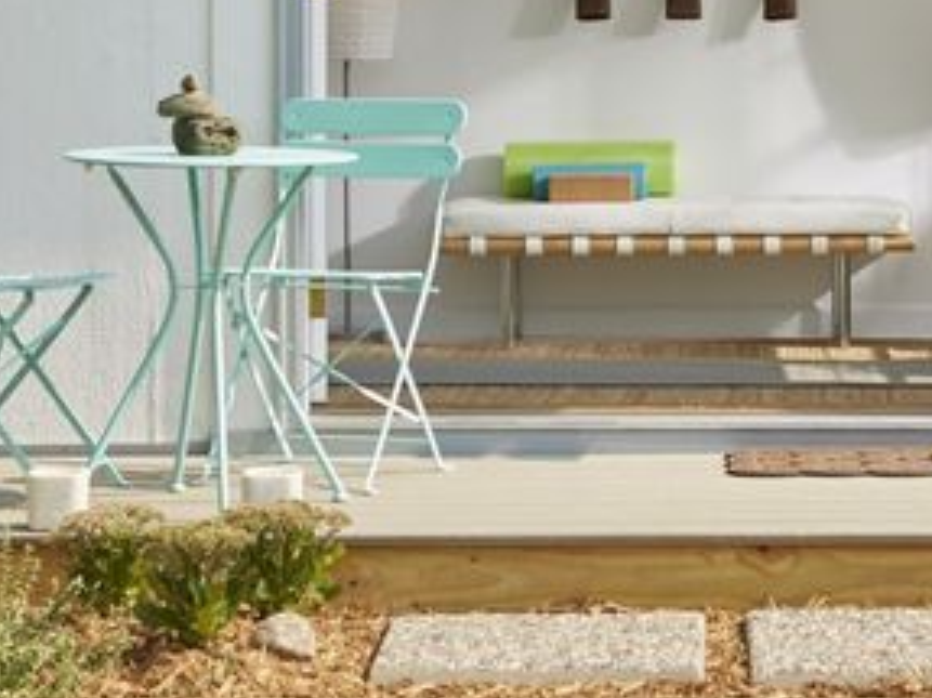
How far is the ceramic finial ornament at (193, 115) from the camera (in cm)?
614.1
